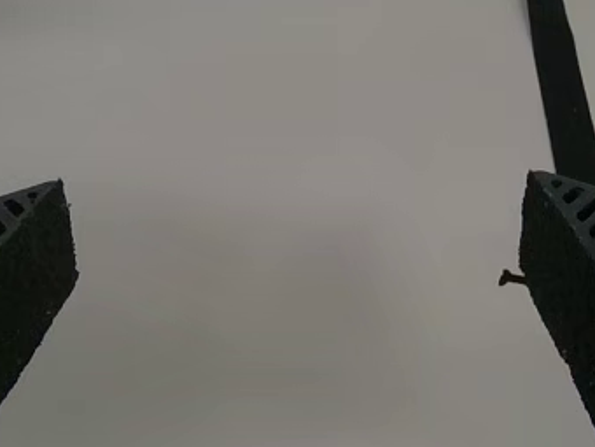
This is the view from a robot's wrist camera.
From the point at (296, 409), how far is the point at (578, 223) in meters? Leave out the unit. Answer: 0.196
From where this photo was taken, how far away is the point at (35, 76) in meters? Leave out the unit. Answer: 0.392
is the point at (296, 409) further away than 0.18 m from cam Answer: yes
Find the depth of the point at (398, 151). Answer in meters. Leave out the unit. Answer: 0.349
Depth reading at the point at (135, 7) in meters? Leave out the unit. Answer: 0.423
